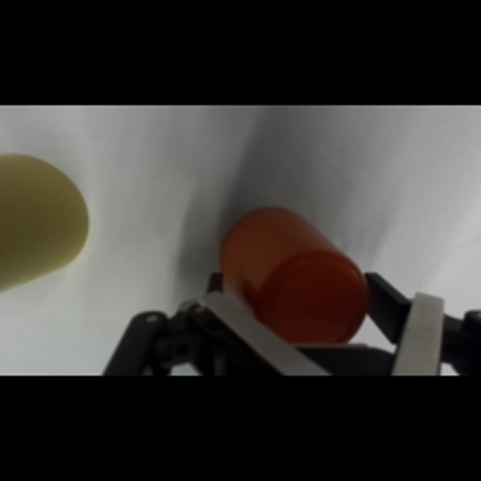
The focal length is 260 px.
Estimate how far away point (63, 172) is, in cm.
16.4
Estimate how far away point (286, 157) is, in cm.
18.3
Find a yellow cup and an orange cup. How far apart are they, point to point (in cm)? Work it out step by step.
Yellow cup: at (44, 217), depth ≈ 13.3 cm
Orange cup: at (295, 282), depth ≈ 11.5 cm
Difference across the image ≈ 12.8 cm
Depth difference = 13.3 − 11.5 = 1.8 cm
Straight-line distance = √(difference across the image² + depth difference²) = √(12.8² + 1.8²) = 12.9 cm
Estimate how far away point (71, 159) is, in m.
0.16
